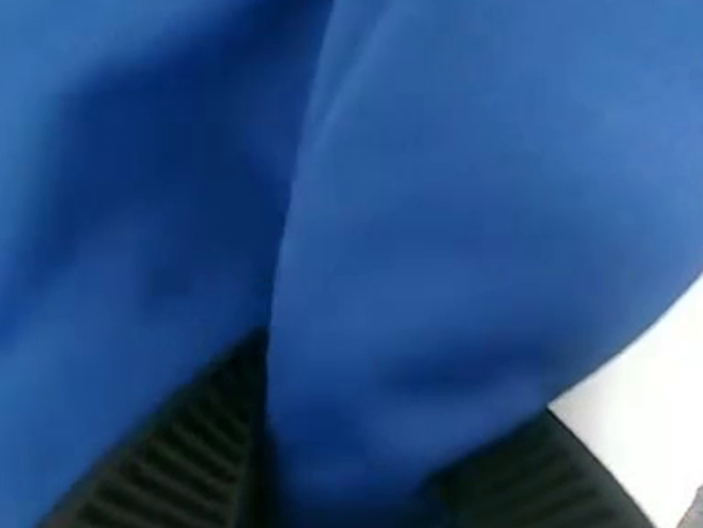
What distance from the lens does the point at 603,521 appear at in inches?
3.48

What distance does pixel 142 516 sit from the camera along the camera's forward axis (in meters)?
0.091

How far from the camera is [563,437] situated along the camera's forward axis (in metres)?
0.103

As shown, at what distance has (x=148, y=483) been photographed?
0.314 feet

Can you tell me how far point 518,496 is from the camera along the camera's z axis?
94mm

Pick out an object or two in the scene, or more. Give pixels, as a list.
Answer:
- blue shirt (86, 46)

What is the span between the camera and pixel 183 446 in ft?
0.334
